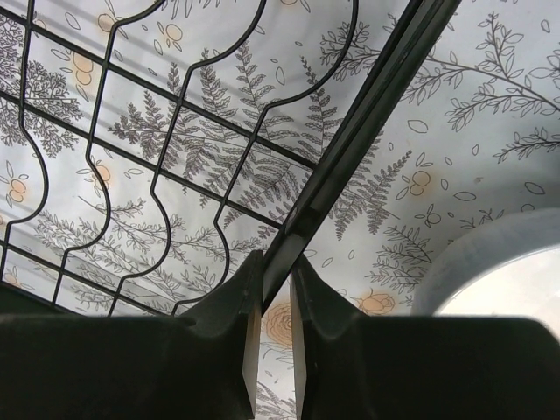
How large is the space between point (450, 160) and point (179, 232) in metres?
0.155

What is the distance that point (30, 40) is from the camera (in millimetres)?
171

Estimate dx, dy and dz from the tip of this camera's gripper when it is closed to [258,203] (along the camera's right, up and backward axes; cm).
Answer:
(-1.1, 2.5, -4.4)

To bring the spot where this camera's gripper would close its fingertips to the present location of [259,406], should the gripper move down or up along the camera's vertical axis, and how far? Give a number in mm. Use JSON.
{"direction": "down", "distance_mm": 135}

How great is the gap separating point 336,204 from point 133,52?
0.128 meters

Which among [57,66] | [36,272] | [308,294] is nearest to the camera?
[308,294]

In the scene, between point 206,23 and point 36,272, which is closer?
point 206,23

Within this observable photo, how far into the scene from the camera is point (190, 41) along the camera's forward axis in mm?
161

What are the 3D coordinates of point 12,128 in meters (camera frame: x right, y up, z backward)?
(-0.153, 0.049, -0.195)

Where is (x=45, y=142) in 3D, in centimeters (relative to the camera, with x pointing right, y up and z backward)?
(-13.5, 4.1, -19.6)

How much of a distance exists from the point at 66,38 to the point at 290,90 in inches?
4.52

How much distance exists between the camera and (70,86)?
0.586 feet

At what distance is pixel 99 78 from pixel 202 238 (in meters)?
0.102

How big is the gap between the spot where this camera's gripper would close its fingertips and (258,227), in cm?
5.3

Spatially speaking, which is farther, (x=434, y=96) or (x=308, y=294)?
(x=434, y=96)

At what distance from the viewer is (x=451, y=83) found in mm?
153

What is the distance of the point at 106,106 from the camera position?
0.181m

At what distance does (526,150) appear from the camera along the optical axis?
160mm

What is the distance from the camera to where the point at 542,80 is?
0.147m

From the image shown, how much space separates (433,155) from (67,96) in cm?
19.2

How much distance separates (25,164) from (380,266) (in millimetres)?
219

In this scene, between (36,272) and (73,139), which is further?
(36,272)

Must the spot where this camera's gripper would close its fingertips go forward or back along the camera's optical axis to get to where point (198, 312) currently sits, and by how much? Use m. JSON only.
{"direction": "back", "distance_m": 0.069}

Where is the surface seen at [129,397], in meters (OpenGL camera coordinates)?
(-0.013, -0.016, -0.029)

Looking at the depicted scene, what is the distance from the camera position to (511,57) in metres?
0.145

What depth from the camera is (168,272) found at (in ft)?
0.737

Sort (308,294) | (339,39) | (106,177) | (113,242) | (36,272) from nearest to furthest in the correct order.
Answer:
(308,294), (339,39), (106,177), (113,242), (36,272)
